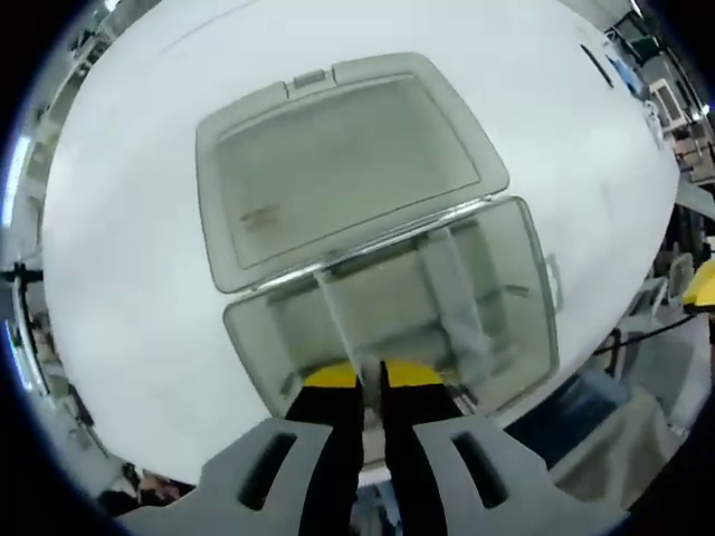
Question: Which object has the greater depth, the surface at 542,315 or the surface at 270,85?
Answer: The surface at 542,315

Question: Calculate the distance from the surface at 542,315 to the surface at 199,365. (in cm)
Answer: 27 centimetres

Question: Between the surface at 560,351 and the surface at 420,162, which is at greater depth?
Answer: The surface at 560,351

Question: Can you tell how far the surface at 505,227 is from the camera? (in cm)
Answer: 15 centimetres

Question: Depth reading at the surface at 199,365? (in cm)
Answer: 14 centimetres

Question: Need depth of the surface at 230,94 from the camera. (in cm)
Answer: 14 centimetres

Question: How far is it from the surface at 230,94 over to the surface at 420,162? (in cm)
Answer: 17 centimetres

